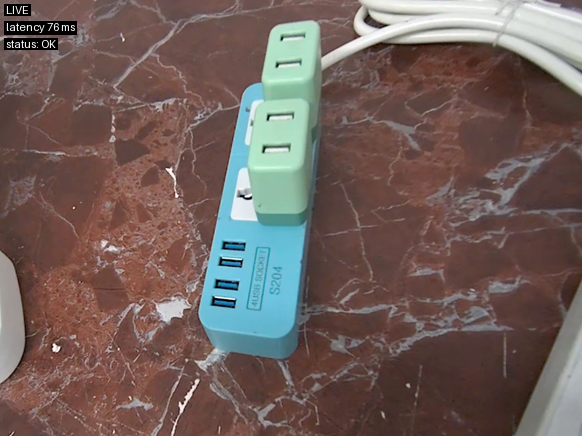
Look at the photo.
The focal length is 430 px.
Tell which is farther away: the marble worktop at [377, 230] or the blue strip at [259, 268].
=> The marble worktop sits farther back.
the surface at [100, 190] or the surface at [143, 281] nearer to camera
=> The surface at [143, 281], I think.
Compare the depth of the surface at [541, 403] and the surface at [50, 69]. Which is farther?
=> The surface at [50, 69], it's more distant.
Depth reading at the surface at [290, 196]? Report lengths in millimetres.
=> 216 millimeters, roughly.
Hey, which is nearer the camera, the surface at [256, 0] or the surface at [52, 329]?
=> The surface at [52, 329] sits closer.
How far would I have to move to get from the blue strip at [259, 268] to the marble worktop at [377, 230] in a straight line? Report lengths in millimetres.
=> Just about 79 millimeters.
